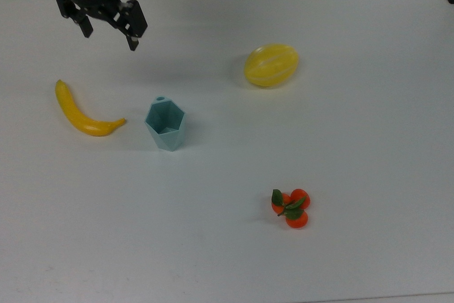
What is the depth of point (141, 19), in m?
0.662
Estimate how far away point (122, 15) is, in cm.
67.1
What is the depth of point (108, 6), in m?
0.632
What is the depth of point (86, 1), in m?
0.599
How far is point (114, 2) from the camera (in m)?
0.629
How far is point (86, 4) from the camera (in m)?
0.606
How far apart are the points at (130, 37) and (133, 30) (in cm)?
2.3
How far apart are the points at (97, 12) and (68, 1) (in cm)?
7.4
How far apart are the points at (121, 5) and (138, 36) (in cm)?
5.9
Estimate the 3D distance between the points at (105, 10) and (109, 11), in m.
0.007
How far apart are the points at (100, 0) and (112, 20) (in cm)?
5.1
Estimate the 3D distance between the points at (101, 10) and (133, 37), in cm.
7.0
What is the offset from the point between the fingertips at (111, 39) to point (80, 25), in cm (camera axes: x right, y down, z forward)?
-4.6, -1.8, -2.7
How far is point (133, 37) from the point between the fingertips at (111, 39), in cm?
6.4
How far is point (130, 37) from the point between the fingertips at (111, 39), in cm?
6.7
